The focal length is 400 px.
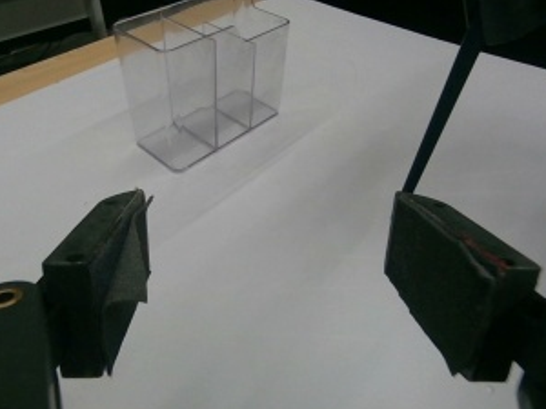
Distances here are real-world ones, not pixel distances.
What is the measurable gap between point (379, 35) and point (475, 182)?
27.5cm

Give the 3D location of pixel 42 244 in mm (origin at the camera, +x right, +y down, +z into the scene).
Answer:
(-153, 27, 247)

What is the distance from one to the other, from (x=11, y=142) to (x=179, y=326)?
0.232 metres

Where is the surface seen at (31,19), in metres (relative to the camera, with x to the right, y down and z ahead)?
(-0.919, -0.711, 1.390)

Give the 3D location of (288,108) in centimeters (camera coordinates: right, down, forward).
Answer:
(1.4, -9.4, 38.6)

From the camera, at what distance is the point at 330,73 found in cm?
44.0

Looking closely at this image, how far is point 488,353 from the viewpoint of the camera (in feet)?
0.229

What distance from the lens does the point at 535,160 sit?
1.186ft

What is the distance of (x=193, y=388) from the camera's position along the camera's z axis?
19.7cm

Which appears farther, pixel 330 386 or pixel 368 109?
pixel 368 109

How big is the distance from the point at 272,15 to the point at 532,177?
25.1 centimetres

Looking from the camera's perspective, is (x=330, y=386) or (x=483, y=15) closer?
(x=483, y=15)

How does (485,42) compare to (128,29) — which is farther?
(128,29)

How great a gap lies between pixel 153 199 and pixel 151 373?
0.423ft

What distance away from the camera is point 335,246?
0.273 m

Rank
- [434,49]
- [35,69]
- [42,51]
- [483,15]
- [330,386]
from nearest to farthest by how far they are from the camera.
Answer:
[483,15] < [330,386] < [35,69] < [434,49] < [42,51]

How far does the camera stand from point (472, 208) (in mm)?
313

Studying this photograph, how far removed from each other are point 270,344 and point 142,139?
0.627 ft

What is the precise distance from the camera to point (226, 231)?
27.1 cm

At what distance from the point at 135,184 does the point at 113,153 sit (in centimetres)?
4.5

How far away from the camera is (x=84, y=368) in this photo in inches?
2.80

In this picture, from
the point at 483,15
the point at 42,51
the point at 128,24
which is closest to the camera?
the point at 483,15

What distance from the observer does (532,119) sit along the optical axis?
409mm
